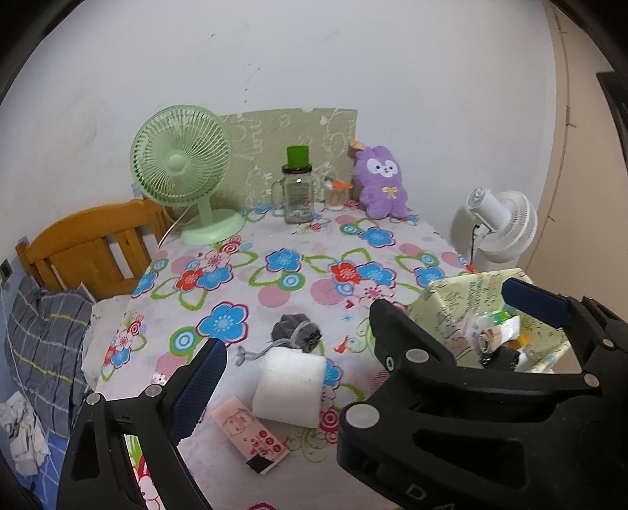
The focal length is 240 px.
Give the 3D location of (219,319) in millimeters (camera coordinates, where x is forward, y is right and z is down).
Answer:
(343, -147, 69)

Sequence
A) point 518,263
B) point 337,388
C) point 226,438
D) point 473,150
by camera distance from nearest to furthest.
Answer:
point 226,438, point 337,388, point 473,150, point 518,263

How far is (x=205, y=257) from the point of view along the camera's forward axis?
1.560ft

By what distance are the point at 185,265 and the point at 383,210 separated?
0.487 meters

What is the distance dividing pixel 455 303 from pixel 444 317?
3.10 inches

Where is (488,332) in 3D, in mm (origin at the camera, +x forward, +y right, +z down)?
(227, 202, 69)

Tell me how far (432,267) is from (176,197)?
1.729 ft

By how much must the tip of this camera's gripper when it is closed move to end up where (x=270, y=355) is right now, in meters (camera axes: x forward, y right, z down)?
(0.135, -0.054, 0.059)

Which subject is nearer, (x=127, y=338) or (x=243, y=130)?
(x=127, y=338)

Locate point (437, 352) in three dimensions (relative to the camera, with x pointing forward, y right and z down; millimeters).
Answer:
(64, 36, 24)

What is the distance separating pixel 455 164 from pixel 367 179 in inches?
15.73

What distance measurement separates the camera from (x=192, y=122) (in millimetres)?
328

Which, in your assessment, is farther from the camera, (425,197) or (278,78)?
(425,197)

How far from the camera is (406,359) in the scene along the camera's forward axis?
0.204 feet

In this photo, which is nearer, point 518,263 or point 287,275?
point 287,275

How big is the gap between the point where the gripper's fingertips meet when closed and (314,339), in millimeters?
161

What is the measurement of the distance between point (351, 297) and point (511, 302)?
26.8 centimetres

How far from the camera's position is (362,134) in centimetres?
60.0

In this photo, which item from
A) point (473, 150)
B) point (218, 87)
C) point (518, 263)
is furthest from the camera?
point (518, 263)

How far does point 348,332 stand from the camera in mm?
325

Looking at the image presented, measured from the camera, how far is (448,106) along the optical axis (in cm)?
55.7

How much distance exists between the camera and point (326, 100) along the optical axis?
52.5cm

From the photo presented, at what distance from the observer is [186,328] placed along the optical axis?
32.6 cm

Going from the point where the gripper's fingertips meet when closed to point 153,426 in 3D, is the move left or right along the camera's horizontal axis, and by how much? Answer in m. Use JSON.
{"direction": "left", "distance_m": 0.050}

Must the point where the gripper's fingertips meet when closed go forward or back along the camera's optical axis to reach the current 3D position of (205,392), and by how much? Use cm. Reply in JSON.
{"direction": "back", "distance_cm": 4.5}

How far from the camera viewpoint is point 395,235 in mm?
538

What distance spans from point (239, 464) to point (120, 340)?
0.284 meters
